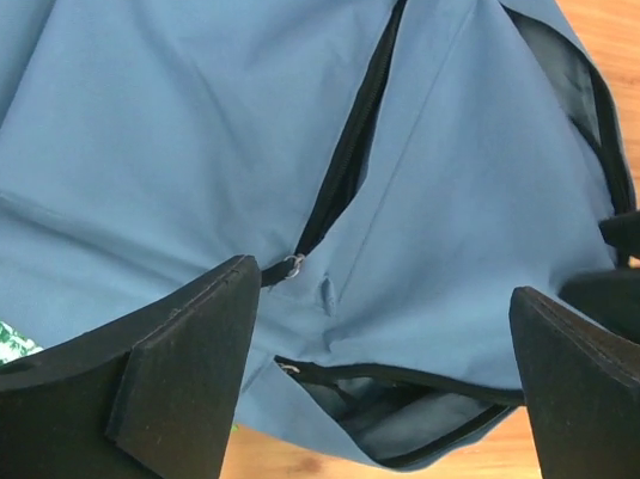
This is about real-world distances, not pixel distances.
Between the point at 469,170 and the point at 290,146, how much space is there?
10.6cm

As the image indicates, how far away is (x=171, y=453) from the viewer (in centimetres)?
10.7

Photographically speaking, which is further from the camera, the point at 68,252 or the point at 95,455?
the point at 68,252

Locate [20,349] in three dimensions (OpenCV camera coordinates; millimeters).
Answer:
(-158, 59, 296)

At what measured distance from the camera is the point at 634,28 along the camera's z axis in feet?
1.366

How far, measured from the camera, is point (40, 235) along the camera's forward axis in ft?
0.833

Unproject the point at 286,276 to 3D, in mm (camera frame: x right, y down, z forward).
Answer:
(-17, 20, 279)

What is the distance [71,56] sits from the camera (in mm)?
260

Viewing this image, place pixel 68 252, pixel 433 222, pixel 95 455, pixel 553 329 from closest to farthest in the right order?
1. pixel 95 455
2. pixel 553 329
3. pixel 68 252
4. pixel 433 222

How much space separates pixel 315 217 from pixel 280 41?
0.092m

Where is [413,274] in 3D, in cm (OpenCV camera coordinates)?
(5.5, 2.0, 29.8)

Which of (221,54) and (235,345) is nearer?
(235,345)

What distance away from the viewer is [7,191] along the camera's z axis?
0.245m

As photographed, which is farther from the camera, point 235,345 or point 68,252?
point 68,252

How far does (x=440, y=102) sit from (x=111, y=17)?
17.7 cm

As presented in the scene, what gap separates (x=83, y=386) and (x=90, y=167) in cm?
20.6

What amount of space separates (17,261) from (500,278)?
24.1 centimetres

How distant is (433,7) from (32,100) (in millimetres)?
210

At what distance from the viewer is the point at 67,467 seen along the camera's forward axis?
0.073 metres

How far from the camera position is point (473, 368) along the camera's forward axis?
0.299 meters

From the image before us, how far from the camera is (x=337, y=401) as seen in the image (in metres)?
0.326

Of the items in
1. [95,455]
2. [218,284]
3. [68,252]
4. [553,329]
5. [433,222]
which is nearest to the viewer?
[95,455]

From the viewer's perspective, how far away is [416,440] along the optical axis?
306 millimetres
